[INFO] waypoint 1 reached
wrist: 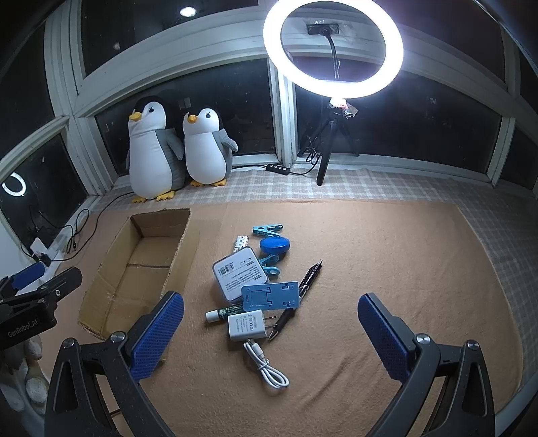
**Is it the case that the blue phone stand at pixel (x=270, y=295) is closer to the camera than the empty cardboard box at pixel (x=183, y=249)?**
yes

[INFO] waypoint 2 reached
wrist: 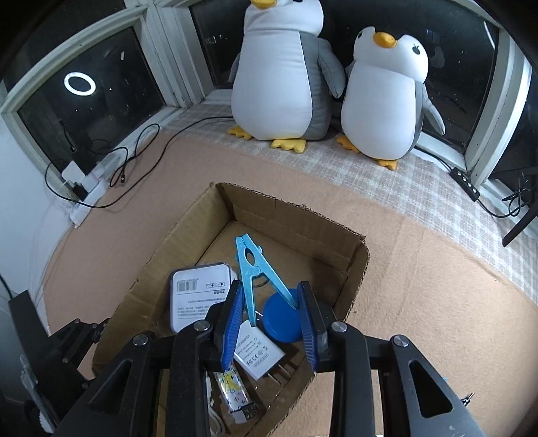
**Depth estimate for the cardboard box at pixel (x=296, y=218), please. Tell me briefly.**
Close to 188 millimetres.

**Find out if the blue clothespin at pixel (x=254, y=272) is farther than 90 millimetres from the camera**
yes

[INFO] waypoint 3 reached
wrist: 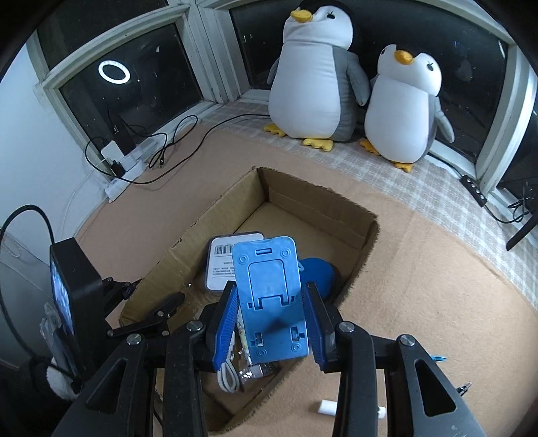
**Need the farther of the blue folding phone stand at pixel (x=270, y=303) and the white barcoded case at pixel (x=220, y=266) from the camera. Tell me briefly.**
the white barcoded case

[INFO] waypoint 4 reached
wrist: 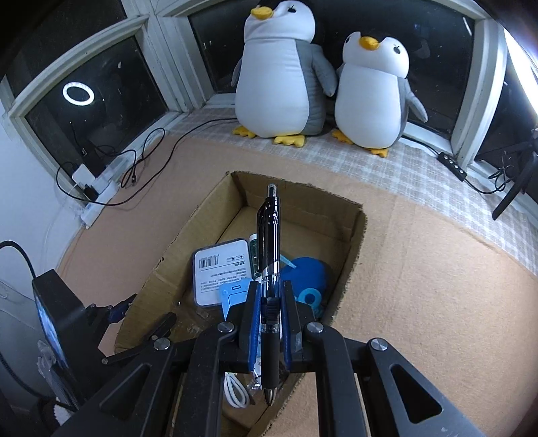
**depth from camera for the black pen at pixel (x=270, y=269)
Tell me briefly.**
Somewhere near 118 millimetres.

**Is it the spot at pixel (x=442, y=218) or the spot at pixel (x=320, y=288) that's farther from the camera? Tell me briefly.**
That's the spot at pixel (x=442, y=218).

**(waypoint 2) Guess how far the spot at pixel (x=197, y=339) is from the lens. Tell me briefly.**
Around 69 millimetres.

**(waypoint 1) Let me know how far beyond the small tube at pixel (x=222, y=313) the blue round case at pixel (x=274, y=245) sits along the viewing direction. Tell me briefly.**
That's about 62 millimetres.

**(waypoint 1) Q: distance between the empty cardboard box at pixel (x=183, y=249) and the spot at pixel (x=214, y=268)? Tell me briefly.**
The distance is about 62 millimetres.

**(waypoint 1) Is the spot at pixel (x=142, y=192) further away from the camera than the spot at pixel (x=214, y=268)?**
yes

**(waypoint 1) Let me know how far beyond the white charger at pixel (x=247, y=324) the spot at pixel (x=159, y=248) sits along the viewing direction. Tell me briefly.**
That's about 133 millimetres.

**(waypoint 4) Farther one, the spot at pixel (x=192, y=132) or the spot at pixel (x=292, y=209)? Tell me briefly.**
The spot at pixel (x=192, y=132), I'd say.

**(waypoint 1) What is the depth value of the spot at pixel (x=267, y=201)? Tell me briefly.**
Approximately 455 millimetres.

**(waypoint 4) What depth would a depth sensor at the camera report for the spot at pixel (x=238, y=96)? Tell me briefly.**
328 millimetres or so.

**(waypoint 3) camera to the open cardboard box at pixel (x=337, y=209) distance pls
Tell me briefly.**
About 217 millimetres from the camera.

